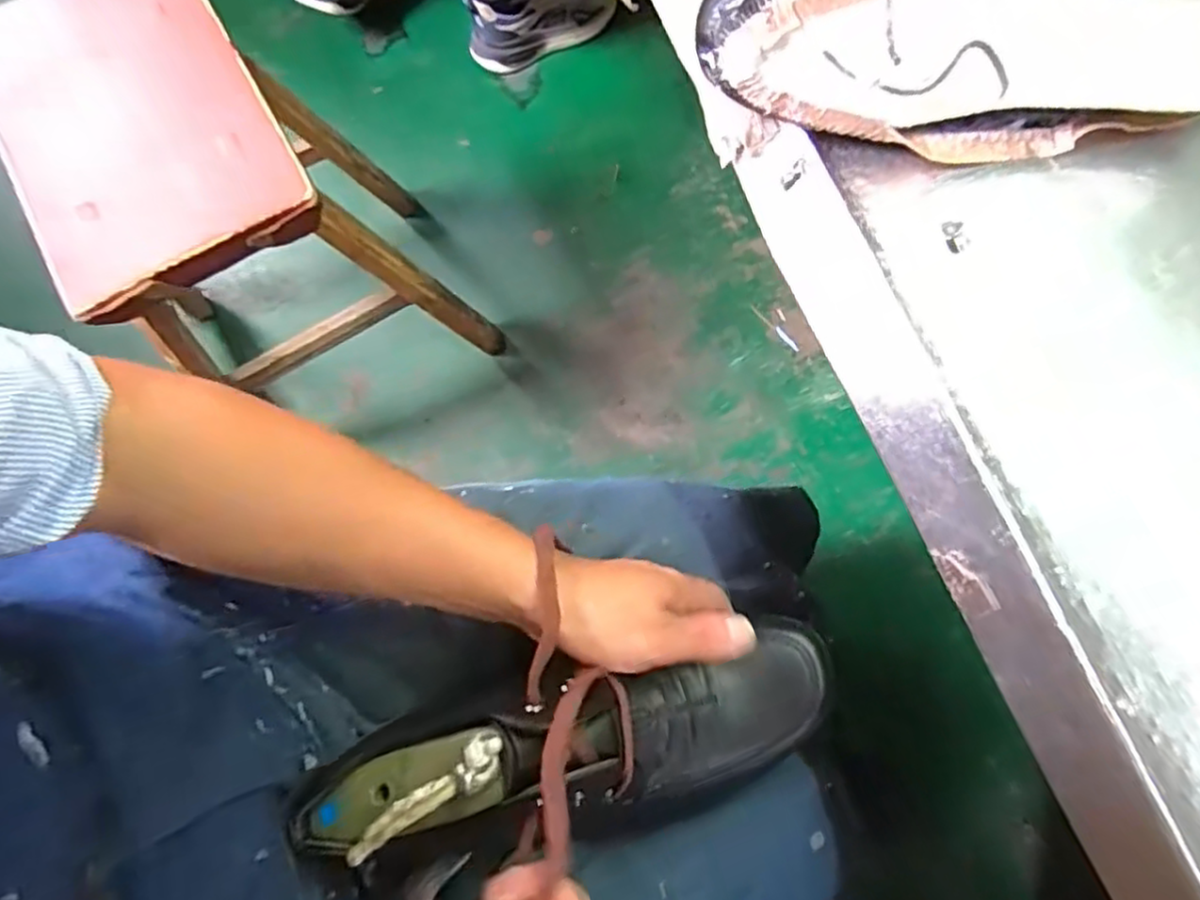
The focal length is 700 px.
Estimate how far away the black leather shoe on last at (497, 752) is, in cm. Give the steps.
Edge pixels: (291, 813), (831, 695)
Real size ≈ 28.9 cm
Size in pixels = √((831 - 291)² + (813 - 695)²) = 553 px
Depth = focal length · real size / size in pixels = 700 · 28.9 / 553 = 36.6 cm
